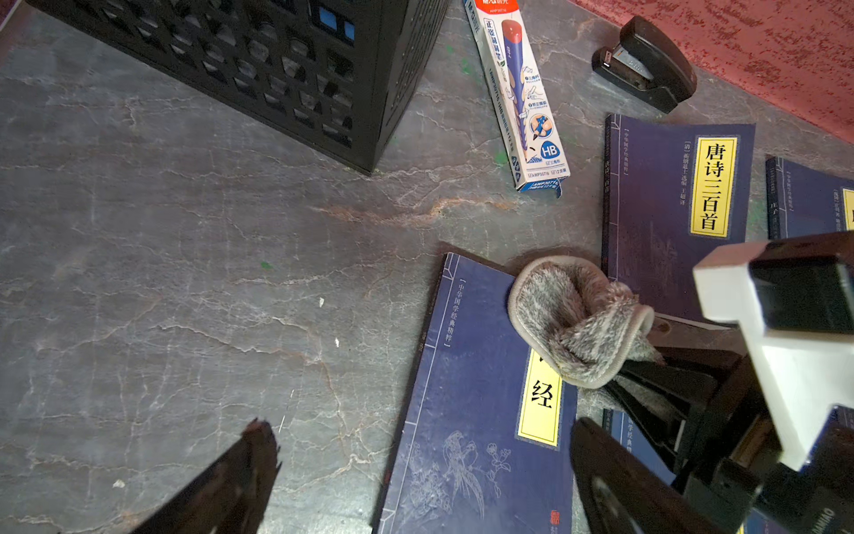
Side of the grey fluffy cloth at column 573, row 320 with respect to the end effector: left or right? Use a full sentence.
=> To center on the grey fluffy cloth at column 573, row 320, the arm must translate right.
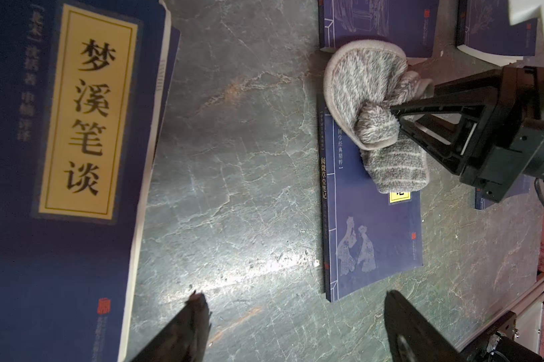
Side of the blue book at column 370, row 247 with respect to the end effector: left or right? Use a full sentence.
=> To center on the blue book at column 370, row 247, the arm must translate right.
